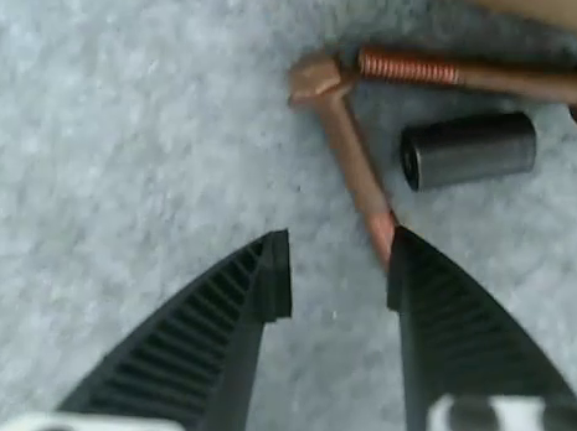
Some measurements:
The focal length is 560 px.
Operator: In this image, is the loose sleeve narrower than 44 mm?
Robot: Yes.
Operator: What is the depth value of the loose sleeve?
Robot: About 151 mm.
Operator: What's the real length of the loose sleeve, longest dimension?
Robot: About 37 mm.
